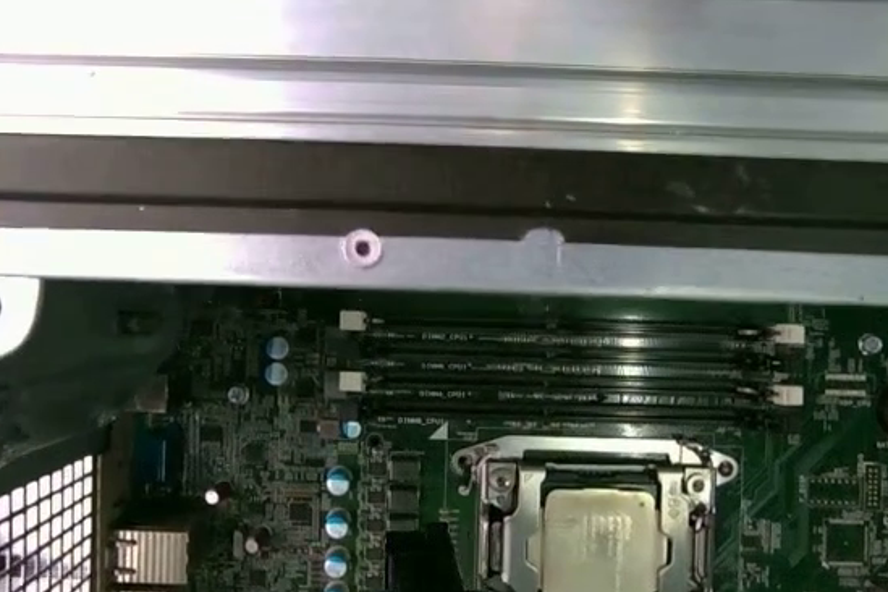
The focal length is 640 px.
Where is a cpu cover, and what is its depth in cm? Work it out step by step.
Location: (502, 534)
Edge pixels: (477, 531), (713, 539)
Apparent size = √((713 − 477)² + (539 − 531)²) = 236 px
True size ≈ 8.3 cm
Depth = focal length × true size / apparent size = 640 × 8.3 / 236 = 22.5 cm
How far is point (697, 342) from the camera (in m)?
0.228
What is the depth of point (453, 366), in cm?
22.8
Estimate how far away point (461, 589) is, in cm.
12.5
